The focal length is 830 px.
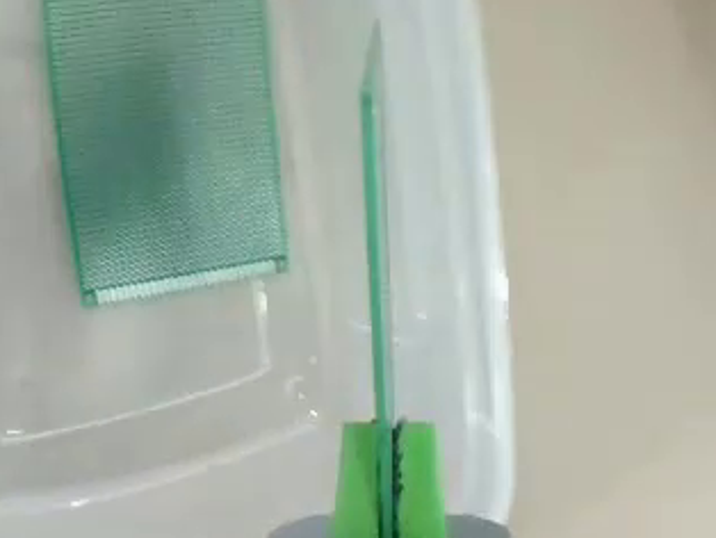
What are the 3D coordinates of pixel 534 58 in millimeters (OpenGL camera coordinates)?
(76, 90, -340)

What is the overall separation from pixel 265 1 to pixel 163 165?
0.07 m

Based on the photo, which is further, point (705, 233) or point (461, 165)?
point (705, 233)

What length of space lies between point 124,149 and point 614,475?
0.979 ft

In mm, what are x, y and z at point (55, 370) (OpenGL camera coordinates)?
(-112, -38, -290)

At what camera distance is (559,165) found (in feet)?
1.17

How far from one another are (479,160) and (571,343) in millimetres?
184

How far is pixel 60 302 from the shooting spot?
28.5 centimetres

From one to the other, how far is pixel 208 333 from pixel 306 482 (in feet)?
0.27

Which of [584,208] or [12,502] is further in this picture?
[584,208]

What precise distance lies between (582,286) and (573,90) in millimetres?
92

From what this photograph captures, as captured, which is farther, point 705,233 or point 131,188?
point 705,233

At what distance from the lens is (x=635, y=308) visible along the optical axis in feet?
1.29

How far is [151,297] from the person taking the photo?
29.9cm

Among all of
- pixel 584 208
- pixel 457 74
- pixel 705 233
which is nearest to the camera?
pixel 457 74

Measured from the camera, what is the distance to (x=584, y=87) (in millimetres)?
353

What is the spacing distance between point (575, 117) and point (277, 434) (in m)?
0.19

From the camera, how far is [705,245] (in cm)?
40.5

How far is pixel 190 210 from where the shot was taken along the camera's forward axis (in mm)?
295

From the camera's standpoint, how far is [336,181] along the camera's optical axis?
31.6cm

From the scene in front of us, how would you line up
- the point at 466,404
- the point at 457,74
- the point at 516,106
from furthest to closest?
the point at 516,106, the point at 466,404, the point at 457,74

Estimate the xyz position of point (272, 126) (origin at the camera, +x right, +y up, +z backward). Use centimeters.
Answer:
(-3.2, 5.2, -30.0)

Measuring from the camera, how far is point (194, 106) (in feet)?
0.94
